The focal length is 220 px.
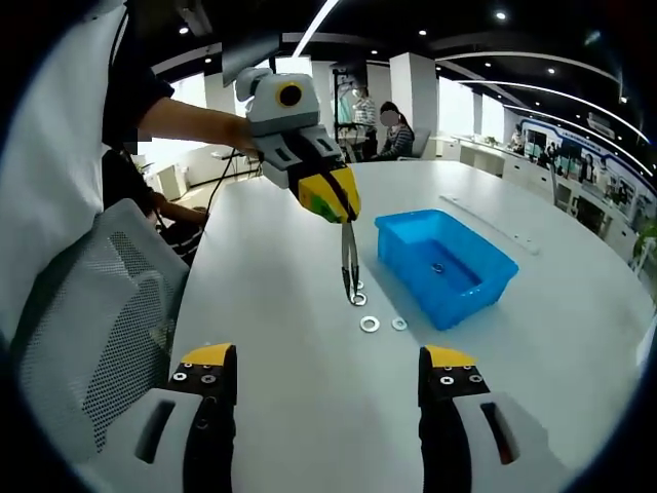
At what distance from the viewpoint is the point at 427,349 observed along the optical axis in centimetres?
13.7

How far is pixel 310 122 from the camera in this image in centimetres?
20.6

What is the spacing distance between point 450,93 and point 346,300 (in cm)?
582.8

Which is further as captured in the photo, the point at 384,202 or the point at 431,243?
the point at 384,202

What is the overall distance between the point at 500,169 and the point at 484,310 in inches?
136.45

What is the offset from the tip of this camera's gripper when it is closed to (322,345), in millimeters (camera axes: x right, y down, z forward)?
(-11, 25, 61)

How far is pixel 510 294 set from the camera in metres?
0.210

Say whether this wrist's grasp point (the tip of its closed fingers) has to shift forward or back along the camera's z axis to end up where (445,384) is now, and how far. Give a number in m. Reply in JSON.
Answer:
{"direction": "back", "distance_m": 0.037}

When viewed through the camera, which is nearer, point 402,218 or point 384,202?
point 402,218

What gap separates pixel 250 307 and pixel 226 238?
7.54 inches

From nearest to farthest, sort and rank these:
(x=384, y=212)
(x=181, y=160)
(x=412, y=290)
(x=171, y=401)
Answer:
(x=171, y=401)
(x=412, y=290)
(x=384, y=212)
(x=181, y=160)

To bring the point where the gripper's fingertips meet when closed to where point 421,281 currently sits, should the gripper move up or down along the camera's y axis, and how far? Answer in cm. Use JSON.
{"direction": "up", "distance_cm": 3.0}

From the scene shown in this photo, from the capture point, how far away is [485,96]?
368.6 cm

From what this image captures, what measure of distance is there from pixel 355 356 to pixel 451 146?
132.60 inches

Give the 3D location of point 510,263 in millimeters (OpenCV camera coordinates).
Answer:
(209, 14, 187)

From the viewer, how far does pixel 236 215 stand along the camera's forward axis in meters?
0.459

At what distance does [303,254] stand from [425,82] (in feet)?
15.180

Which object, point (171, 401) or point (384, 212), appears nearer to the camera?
point (171, 401)

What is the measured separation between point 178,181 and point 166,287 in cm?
404.6

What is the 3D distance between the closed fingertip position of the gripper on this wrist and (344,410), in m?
0.061

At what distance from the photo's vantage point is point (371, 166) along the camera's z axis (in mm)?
784

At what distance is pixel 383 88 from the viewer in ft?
11.814

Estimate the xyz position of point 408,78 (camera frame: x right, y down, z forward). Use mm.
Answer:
(1478, -3266, 2943)

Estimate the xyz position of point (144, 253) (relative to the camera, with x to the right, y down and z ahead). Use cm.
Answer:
(-26.1, 0.3, 22.3)

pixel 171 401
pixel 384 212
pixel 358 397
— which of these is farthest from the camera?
pixel 384 212

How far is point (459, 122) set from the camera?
3.964 meters

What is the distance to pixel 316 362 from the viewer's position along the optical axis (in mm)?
172
